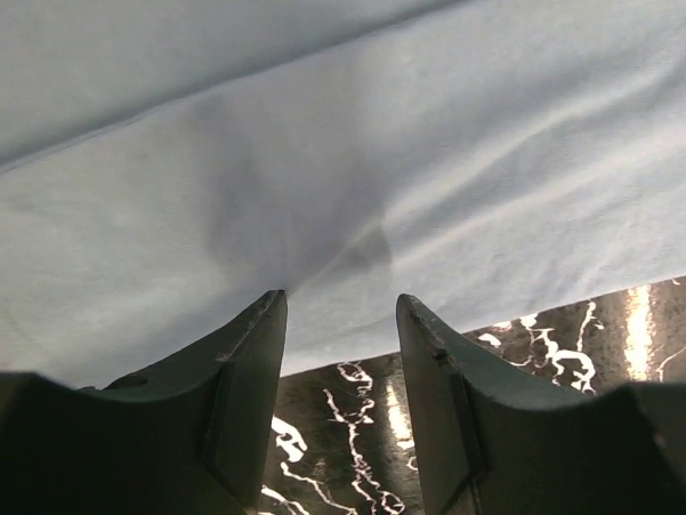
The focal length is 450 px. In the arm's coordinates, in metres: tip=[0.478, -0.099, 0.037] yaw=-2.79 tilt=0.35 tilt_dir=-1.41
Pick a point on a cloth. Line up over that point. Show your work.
Cloth: at (493, 155)
Going straight down, the gripper lands at: (337, 267)
Error right in the image ≈ 0.051 m
Error up in the image ≈ 0.044 m
Image right, in the arm's axes = (cos(yaw), sin(yaw)) = (cos(-2.79), sin(-2.79)) = (-0.939, -0.344)
Image up, in the arm's axes = (-sin(yaw), cos(yaw)) = (0.344, -0.939)
Move = error right × image right + error up × image up = 0.051 × (-0.939, -0.344) + 0.044 × (0.344, -0.939) = (-0.033, -0.059) m
New position = tip + move = (0.478, -0.099) + (-0.033, -0.059) = (0.445, -0.158) m
Length of the move = √((-0.033)² + (-0.059)²) = 0.068 m
Lined up before the move (within 0.02 m)? 0.068 ≥ 0.02, so no
